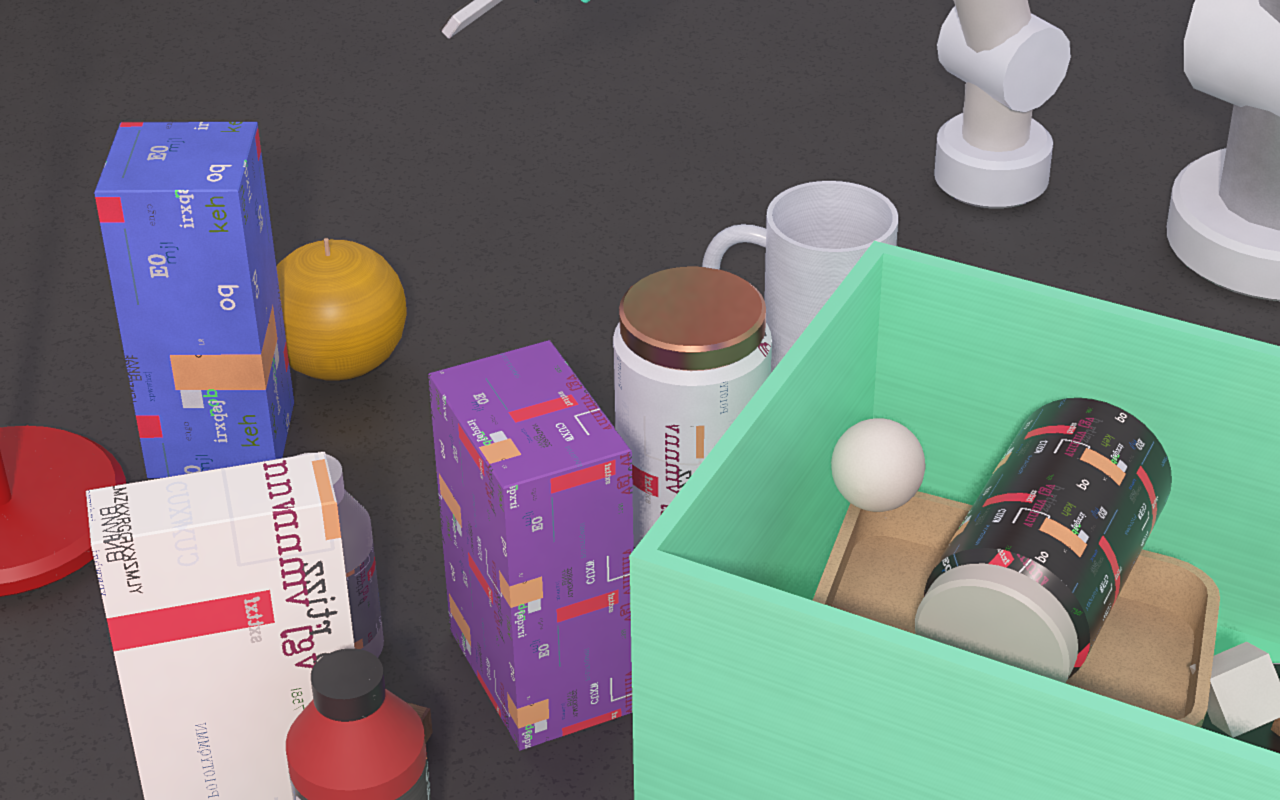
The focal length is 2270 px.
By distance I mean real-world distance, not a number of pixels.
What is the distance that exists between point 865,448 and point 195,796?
1.109 feet

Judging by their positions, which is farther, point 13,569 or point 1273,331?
point 1273,331

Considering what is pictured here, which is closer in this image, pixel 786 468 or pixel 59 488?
pixel 786 468

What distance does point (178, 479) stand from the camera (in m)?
0.949

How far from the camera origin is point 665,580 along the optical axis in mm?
924

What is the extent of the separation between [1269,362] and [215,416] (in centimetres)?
54.4

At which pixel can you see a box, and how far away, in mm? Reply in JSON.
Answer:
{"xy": [220, 618], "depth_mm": 958}

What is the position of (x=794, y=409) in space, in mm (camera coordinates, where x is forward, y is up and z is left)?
(1042, -4, -71)

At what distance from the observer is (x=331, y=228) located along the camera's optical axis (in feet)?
4.711

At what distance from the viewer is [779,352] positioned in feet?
4.213

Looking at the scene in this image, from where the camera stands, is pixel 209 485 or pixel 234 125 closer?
pixel 209 485

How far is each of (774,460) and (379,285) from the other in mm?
328

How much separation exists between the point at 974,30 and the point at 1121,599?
45.6 centimetres

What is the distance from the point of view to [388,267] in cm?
128.9

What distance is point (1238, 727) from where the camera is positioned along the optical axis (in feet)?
3.176

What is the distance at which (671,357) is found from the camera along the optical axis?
109.4cm

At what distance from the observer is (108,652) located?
1.130m

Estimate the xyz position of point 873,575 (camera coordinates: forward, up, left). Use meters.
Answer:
(1.043, -0.081, -0.107)
